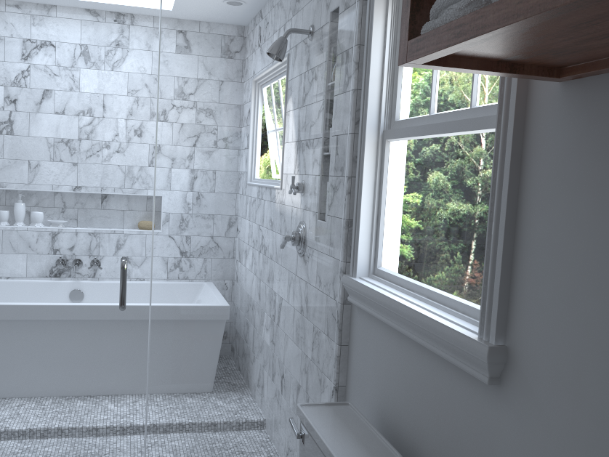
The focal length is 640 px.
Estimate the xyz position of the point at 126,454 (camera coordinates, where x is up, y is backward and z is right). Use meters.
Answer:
(-1.59, -4.47, -1.25)

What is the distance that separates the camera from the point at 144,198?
21.3 feet

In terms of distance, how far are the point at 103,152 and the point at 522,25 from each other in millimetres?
5991

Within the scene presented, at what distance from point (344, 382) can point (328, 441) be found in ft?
2.05

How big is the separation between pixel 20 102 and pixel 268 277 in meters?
3.06

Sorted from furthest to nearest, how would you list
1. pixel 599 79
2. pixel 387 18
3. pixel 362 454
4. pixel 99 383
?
1. pixel 99 383
2. pixel 387 18
3. pixel 362 454
4. pixel 599 79

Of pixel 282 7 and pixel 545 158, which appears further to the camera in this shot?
pixel 282 7

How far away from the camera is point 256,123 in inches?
272

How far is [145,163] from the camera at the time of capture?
257 inches

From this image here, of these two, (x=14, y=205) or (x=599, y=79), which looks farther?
(x=14, y=205)

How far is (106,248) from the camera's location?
6.07 m

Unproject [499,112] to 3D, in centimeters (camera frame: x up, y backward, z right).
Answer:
(27, -151, 45)

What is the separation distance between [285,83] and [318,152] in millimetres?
1295

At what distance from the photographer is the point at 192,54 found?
23.5 ft

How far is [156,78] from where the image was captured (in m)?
6.91

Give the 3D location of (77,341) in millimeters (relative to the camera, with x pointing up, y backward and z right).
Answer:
(-902, -5057, -1807)

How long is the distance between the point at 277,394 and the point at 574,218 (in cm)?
425

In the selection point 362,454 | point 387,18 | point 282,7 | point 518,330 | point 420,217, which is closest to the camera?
point 518,330

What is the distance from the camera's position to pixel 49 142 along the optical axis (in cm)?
625

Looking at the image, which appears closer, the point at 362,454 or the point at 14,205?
the point at 362,454

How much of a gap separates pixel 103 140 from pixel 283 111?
185 centimetres

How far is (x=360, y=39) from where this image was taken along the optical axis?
2.39m

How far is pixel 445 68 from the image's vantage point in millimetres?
1242
